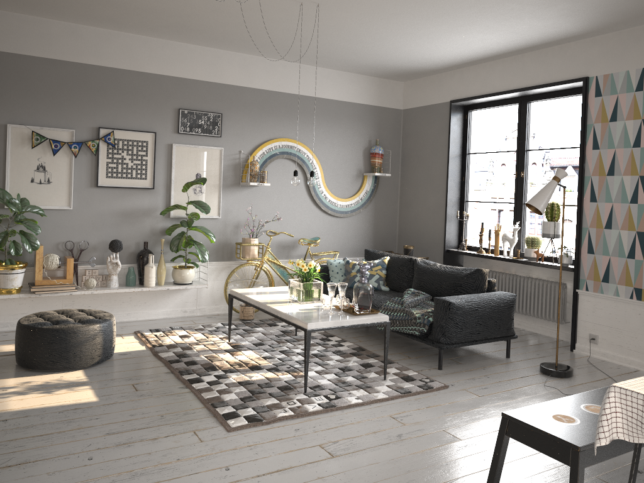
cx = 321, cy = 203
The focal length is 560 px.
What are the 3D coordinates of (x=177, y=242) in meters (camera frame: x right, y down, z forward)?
(-1.52, 0.41, 5.83)

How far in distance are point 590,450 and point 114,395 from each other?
291 cm

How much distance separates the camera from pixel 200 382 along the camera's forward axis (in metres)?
4.01

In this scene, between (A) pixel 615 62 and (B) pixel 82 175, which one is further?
(B) pixel 82 175

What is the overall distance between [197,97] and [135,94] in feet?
2.18

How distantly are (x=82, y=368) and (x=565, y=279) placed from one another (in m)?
4.64

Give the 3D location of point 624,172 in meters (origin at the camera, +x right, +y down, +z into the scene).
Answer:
(2.71, -0.28, 4.98)

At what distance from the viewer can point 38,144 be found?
17.5 feet

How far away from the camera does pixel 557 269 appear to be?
18.1 ft

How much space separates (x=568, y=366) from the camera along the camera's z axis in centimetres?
464

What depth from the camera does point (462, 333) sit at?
15.1 ft

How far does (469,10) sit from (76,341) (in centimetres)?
409

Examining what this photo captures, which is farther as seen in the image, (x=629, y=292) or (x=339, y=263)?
(x=339, y=263)

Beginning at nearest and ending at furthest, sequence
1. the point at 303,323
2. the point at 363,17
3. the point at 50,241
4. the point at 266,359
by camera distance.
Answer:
the point at 303,323, the point at 266,359, the point at 363,17, the point at 50,241

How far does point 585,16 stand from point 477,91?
187 centimetres

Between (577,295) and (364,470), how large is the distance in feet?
11.0

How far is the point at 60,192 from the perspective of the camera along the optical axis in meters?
5.47

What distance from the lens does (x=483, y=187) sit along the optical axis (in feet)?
154

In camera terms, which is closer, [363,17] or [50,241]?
[363,17]

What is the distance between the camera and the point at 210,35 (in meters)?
5.73

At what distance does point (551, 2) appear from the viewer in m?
4.40

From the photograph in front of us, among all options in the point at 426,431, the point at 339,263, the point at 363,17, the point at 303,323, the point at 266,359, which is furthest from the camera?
the point at 339,263

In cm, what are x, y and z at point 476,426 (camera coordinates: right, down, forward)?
(96, 139, 347)
